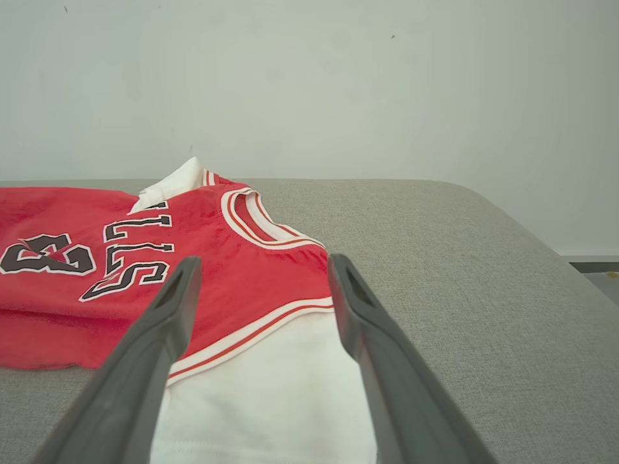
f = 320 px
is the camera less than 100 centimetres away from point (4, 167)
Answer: Yes
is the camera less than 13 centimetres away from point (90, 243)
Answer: No
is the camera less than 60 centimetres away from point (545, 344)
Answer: Yes
